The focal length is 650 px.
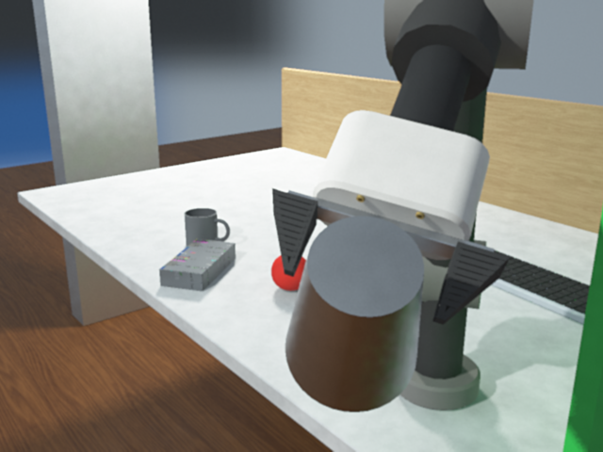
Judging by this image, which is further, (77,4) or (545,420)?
(77,4)

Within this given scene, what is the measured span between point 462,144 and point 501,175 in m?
1.412

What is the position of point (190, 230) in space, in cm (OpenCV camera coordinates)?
(-24.6, 0.9, 142.5)

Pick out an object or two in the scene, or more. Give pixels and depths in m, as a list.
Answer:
- box (197, 265): 1.261 m
- mug (203, 225): 1.418 m
- cup (357, 315): 0.290 m

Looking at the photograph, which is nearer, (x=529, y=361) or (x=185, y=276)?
(x=529, y=361)

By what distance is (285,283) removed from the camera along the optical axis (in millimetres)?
1207

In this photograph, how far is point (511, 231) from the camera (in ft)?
5.130

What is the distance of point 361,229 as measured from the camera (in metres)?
0.316

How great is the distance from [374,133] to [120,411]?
1.965m

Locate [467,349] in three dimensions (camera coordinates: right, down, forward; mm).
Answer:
(263, 196, 1034)

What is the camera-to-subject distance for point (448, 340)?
2.851 ft

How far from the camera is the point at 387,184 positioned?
0.363 meters

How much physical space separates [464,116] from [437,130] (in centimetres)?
35.8

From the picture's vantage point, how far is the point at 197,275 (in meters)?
1.222

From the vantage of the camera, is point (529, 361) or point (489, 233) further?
point (489, 233)

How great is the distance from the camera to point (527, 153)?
1648 millimetres

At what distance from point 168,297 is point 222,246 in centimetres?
19.6

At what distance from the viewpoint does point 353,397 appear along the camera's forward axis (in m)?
0.351
